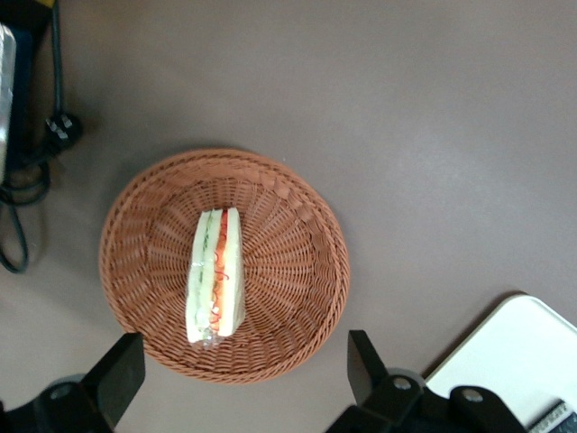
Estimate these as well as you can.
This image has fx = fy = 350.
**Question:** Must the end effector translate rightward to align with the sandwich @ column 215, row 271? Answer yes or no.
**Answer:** No.

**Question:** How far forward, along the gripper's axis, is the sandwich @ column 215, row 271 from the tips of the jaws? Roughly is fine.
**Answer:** 0.20 m.

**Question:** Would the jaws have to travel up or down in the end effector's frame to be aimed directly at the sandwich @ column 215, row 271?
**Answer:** Down.

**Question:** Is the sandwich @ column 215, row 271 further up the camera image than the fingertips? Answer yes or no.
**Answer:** Yes.

